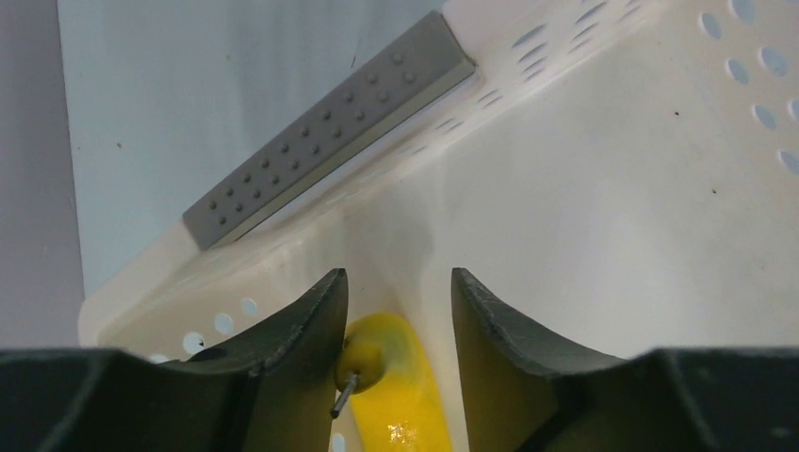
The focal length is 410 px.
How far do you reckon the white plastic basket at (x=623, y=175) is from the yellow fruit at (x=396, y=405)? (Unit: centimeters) Approx. 12.2 centimeters
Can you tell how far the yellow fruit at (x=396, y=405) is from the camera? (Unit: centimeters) Approx. 16.1 centimeters
